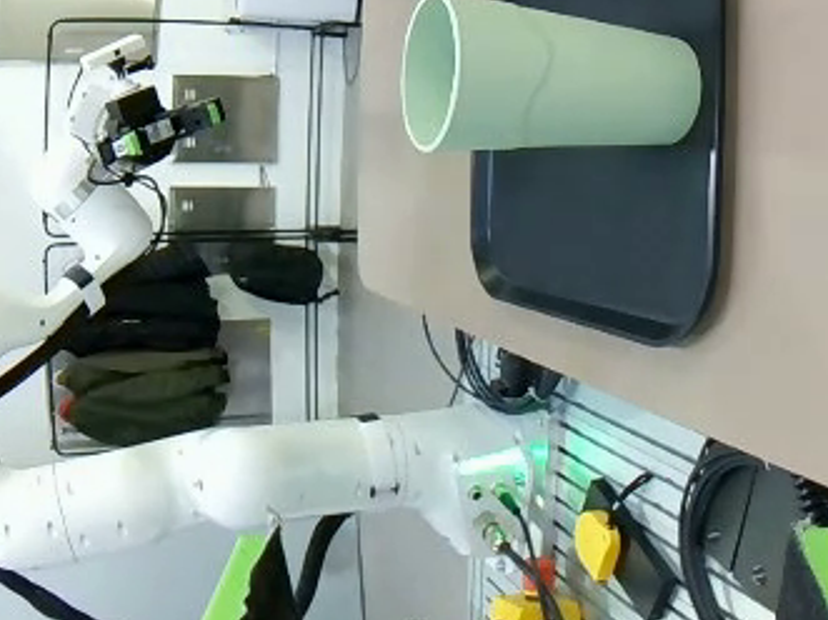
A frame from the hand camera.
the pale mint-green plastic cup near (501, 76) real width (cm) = 7
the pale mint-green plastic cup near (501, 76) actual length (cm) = 17
